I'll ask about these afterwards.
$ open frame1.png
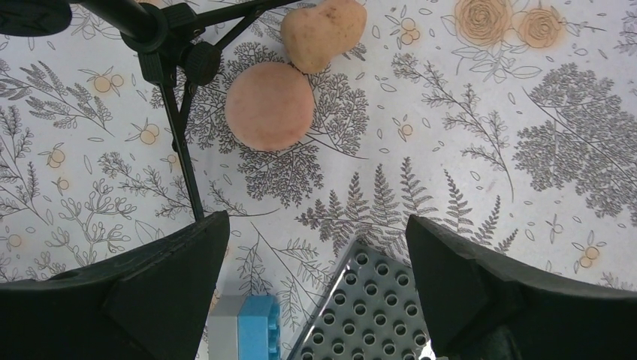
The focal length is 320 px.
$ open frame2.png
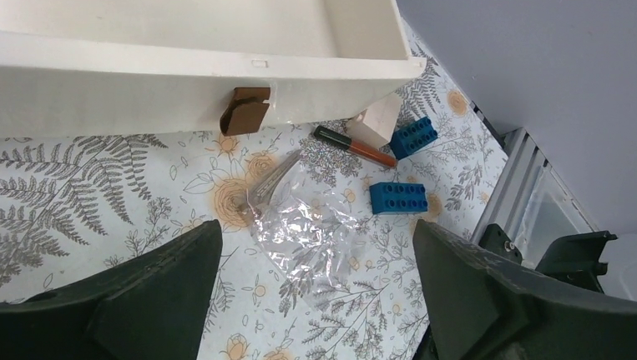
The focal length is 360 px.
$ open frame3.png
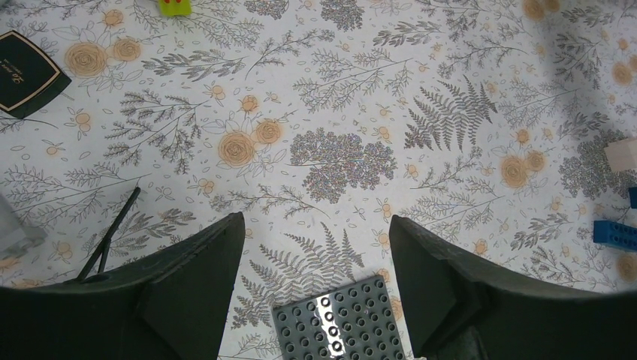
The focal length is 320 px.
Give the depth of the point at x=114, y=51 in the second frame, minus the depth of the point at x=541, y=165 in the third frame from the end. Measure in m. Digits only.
-0.080
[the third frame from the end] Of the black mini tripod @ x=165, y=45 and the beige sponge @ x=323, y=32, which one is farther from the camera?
beige sponge
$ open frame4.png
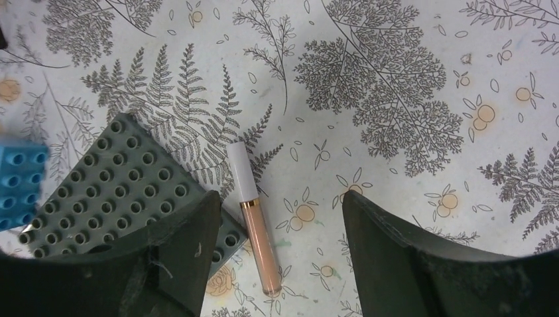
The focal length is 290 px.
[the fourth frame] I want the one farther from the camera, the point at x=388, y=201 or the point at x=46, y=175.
point at x=46, y=175
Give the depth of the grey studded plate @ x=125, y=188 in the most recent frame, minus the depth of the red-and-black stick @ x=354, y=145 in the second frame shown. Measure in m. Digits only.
-0.182
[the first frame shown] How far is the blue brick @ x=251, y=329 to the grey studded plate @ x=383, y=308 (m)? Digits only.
0.091
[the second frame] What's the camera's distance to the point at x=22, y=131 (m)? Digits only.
0.179
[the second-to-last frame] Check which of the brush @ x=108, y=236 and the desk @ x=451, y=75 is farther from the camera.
desk
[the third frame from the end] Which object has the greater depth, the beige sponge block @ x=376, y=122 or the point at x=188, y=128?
beige sponge block @ x=376, y=122
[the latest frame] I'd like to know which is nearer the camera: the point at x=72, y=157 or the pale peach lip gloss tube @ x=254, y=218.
pale peach lip gloss tube @ x=254, y=218
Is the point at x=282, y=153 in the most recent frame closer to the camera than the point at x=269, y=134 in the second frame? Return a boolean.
true
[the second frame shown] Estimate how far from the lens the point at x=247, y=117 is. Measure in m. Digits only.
0.205
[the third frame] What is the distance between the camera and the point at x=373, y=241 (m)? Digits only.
0.379
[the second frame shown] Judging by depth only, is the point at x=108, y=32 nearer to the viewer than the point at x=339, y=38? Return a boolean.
true
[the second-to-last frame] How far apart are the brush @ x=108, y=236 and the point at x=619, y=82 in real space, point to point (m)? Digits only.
0.731
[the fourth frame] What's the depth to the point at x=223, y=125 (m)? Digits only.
0.202
